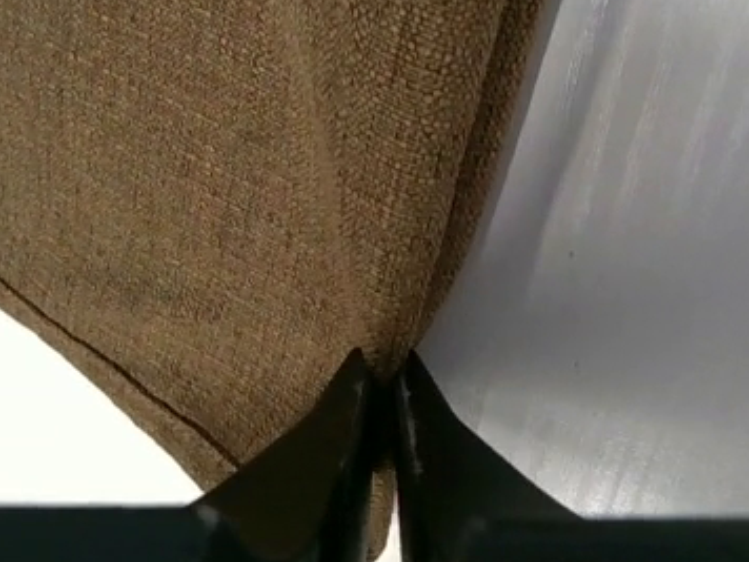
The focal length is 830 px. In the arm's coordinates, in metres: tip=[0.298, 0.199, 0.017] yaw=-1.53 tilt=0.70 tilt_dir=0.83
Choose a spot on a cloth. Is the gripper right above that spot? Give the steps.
Cloth: at (154, 47)
Going straight down, the gripper lands at: (396, 354)
Gap right in the image ≈ -0.051 m
Gap up in the image ≈ 0.052 m
Image right, in the arm's axes = (cos(yaw), sin(yaw)) = (cos(-1.53), sin(-1.53)) = (0.041, -0.999)
Image up, in the arm's axes = (-sin(yaw), cos(yaw)) = (0.999, 0.041)
Move = gap right * image right + gap up * image up = -0.051 * (0.041, -0.999) + 0.052 * (0.999, 0.041) = (0.050, 0.053) m
Goal = tip + move = (0.298, 0.199) + (0.050, 0.053) = (0.348, 0.252) m
Distance to move = sqrt(0.050^2 + 0.053^2) = 0.073 m
Lined up (within 0.02 m)? 0.073 >= 0.02, so no
